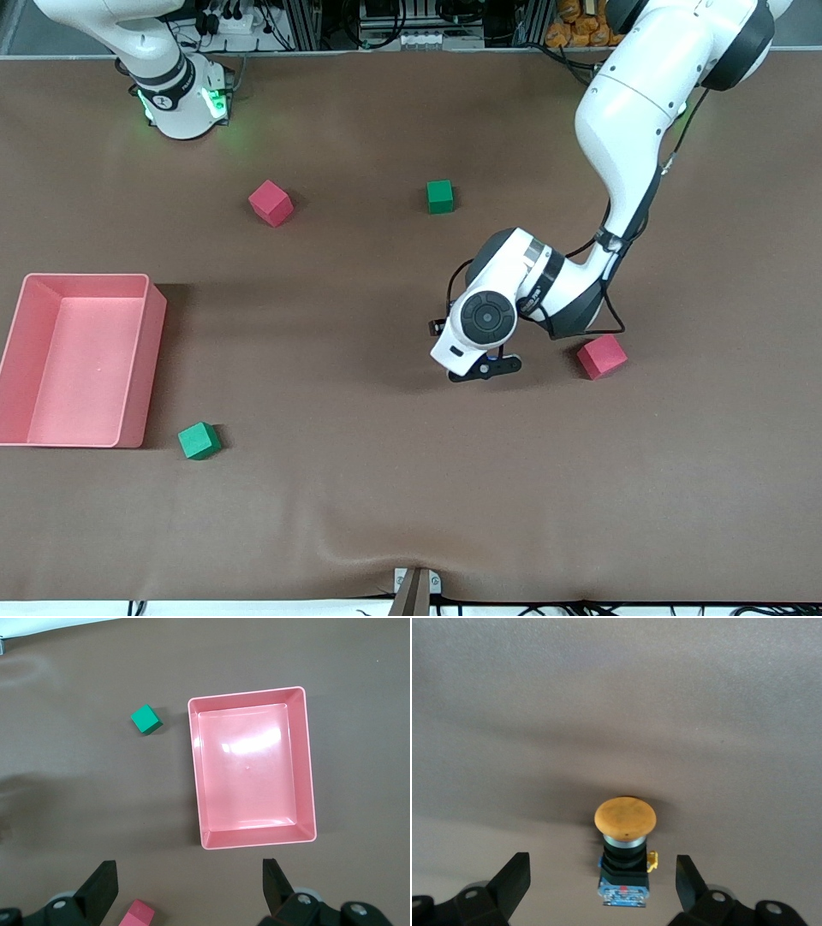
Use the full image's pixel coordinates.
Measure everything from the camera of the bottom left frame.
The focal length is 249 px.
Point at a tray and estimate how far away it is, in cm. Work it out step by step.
Pixel: (307, 765)
Edge pixels: (245, 692), (258, 845)
Size in the image = √((258 − 245)² + (845 − 692)²) = 154 px
Real size ≈ 32.5 cm
Depth = focal length × real size / size in the image = 249 × 32.5 / 154 = 52.5 cm
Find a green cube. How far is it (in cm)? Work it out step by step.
Pixel: (146, 720)
Edge pixels: (138, 709), (154, 730)
Size in the image = √((154 − 138)² + (730 − 709)²) = 26 px
Real size ≈ 6.0 cm
Depth = focal length × real size / size in the image = 249 × 6.0 / 26 = 57.5 cm
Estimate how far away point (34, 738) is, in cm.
64.2
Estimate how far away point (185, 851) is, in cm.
63.2
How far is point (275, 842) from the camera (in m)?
0.519
